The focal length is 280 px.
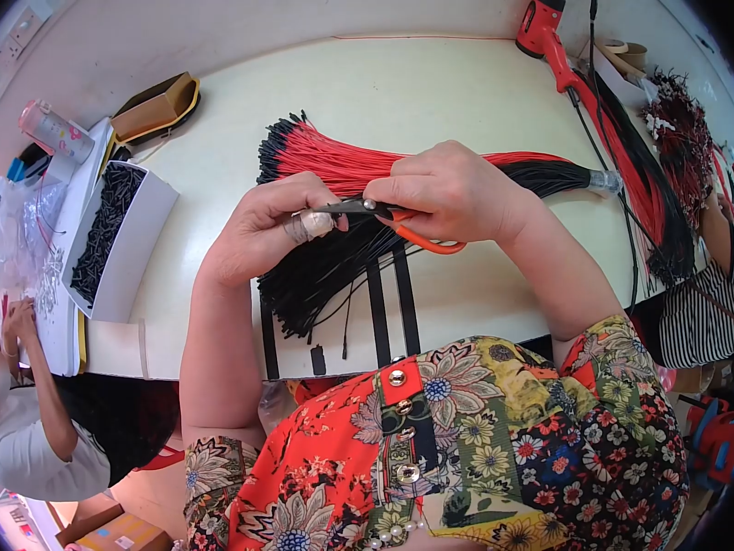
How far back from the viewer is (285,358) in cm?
30.2

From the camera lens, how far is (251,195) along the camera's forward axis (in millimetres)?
189

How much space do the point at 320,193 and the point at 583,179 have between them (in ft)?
1.234

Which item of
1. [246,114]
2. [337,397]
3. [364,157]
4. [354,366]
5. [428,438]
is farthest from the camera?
[246,114]

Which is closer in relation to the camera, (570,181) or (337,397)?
(337,397)

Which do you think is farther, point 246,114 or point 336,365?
point 246,114

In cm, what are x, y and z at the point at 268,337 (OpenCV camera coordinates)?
(-11.3, 7.3, 30.8)

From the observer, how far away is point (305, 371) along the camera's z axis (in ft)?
0.979

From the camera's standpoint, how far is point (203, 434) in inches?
8.82

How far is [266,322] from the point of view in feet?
1.022

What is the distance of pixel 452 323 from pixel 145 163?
1.884 feet

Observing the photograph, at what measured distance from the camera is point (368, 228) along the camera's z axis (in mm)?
312

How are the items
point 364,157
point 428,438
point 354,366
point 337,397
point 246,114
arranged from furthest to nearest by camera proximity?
1. point 246,114
2. point 364,157
3. point 354,366
4. point 337,397
5. point 428,438

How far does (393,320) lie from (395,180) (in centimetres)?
16.8

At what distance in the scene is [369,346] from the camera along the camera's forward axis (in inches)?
11.92

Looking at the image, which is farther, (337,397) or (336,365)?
(336,365)

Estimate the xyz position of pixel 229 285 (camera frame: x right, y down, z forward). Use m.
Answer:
(-0.114, 0.009, 0.214)

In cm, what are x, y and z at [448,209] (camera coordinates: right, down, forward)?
(5.4, -4.3, 17.7)

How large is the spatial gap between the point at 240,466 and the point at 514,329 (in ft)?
1.093

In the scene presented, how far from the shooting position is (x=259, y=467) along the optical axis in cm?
19.2

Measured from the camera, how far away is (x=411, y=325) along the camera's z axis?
1.007 ft

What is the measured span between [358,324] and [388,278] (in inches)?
2.44

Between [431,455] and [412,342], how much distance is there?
0.504ft
